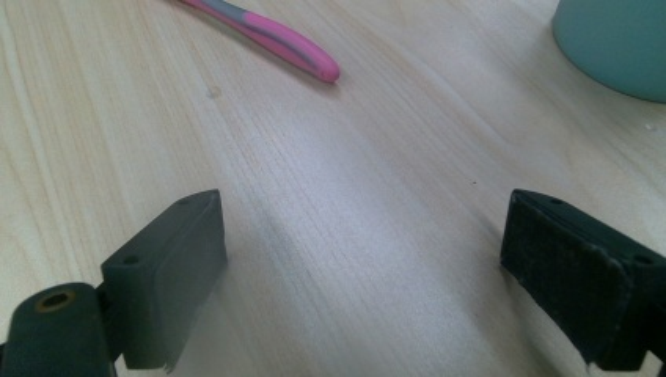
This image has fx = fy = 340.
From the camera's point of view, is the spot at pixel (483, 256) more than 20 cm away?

no

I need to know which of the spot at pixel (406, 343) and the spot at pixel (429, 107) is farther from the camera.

spot at pixel (429, 107)

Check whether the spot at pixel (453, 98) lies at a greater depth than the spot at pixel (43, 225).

yes

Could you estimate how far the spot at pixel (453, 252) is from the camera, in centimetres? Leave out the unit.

10.3

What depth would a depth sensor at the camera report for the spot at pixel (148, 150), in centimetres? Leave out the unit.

12.2

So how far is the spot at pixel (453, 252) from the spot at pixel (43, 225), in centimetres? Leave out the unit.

12.9

